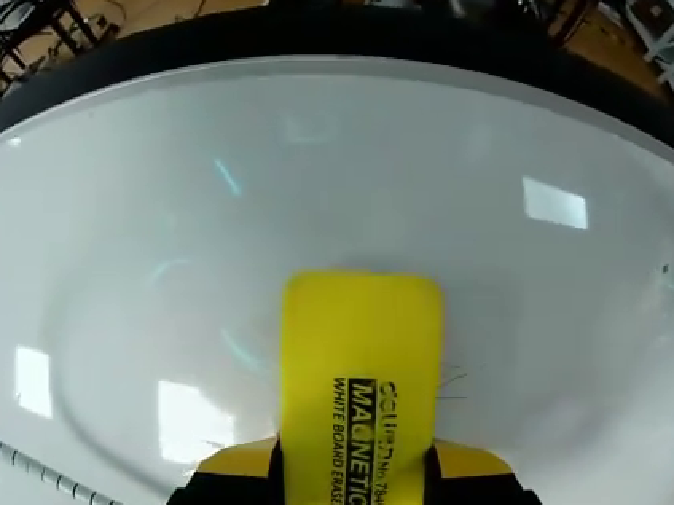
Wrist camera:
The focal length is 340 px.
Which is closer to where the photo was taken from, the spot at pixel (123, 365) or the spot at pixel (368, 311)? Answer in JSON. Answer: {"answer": "spot at pixel (368, 311)"}
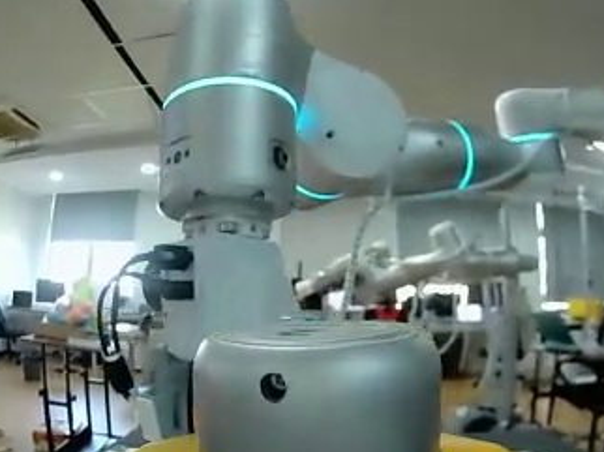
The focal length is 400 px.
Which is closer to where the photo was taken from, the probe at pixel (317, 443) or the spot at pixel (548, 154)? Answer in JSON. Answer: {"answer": "probe at pixel (317, 443)"}
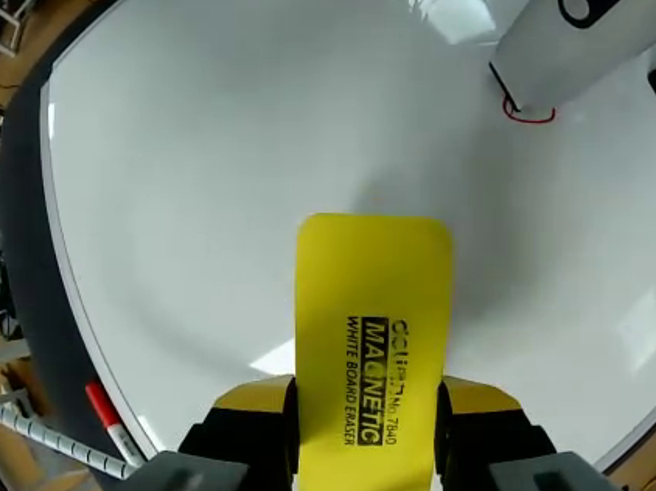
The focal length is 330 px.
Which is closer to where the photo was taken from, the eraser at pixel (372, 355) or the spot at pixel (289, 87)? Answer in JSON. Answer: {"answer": "eraser at pixel (372, 355)"}
